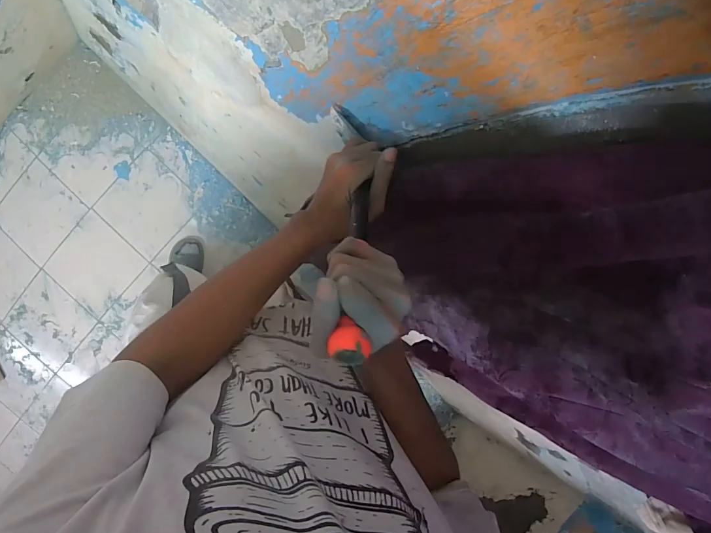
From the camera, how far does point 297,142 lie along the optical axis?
26.19 inches

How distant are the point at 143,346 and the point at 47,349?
1.255 metres

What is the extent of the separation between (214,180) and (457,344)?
1042 millimetres

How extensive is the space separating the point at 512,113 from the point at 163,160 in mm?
1289

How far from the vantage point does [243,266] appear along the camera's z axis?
1.253ft

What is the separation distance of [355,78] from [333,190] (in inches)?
5.01

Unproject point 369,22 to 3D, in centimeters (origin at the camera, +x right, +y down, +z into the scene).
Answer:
(2.4, -21.5, 31.3)

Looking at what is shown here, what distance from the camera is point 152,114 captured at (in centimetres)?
122.8

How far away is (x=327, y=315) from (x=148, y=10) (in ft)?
2.077

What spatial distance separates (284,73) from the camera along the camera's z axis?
48.8 cm

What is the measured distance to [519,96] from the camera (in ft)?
0.920

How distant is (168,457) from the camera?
240 mm

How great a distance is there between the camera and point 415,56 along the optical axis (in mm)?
317

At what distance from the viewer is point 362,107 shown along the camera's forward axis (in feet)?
1.479

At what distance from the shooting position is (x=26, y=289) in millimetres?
1095

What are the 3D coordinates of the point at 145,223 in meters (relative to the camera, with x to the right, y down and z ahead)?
(-0.734, -0.156, 1.279)

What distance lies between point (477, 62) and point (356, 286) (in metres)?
0.200

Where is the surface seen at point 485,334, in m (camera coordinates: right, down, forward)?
(0.230, 0.116, 0.670)
